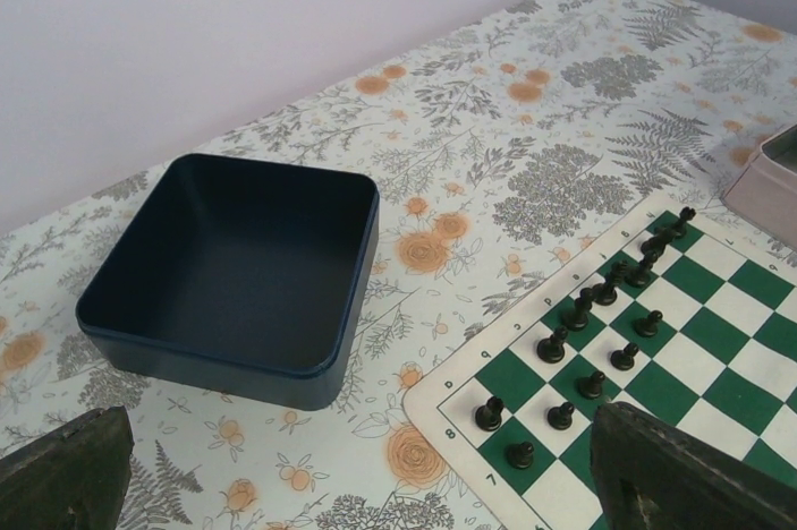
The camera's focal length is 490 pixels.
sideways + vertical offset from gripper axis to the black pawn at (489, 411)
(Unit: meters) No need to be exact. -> Right by 0.09 meters, down by 0.16 meters
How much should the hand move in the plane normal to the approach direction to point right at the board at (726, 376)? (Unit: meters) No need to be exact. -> Right by 0.26 meters, down by 0.15 meters
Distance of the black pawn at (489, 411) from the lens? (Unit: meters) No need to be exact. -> 0.32 meters
